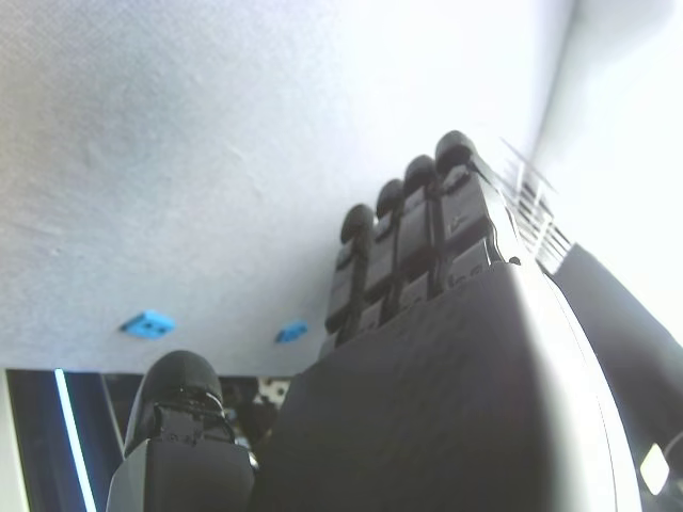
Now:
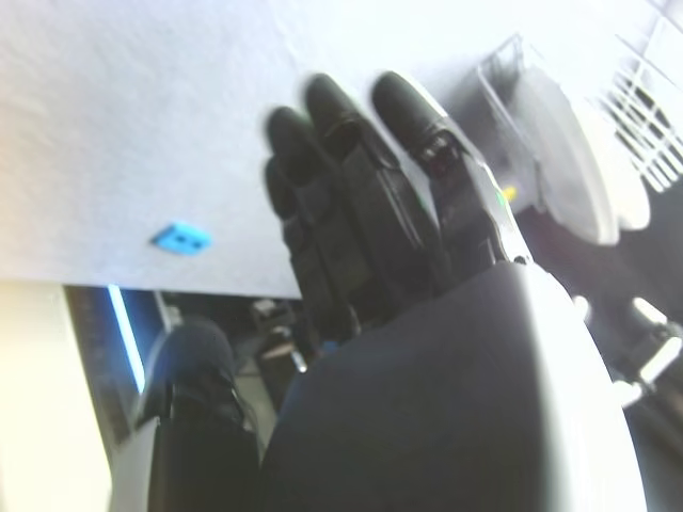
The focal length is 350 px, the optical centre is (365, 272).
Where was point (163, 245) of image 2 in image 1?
[131, 332]
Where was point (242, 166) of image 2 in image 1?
[211, 264]
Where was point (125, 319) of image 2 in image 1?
[68, 405]
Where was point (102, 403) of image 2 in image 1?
[38, 497]
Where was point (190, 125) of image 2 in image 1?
[173, 237]
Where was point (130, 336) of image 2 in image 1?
[72, 423]
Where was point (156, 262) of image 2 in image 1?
[120, 347]
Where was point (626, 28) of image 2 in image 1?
[511, 158]
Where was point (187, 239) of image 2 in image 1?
[153, 325]
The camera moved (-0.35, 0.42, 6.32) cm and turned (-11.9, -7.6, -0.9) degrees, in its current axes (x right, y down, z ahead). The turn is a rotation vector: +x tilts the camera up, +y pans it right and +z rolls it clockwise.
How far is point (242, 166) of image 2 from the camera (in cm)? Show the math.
Match in image 1: (211, 264)
Lens distortion: small
Without the rotation = (211, 264) rotated by (11.9, 7.6, 0.9) degrees = (261, 190)
Shift in y = 190 - 166 = 24 px
Pixels from centre = 190 - 272 = -82 px
Depth = (focal length * move down - pixels from centre * move ahead) / shift = (350 * 0.42 - (-82) * 6.32) / 24 = (147 - (-518.24)) / 24 = 665.24 / 24 = 27.7 cm
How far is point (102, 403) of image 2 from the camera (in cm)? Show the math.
Match in image 1: (38, 497)
Lens distortion: too large to triangulate
Depth ≈ 46.6 cm
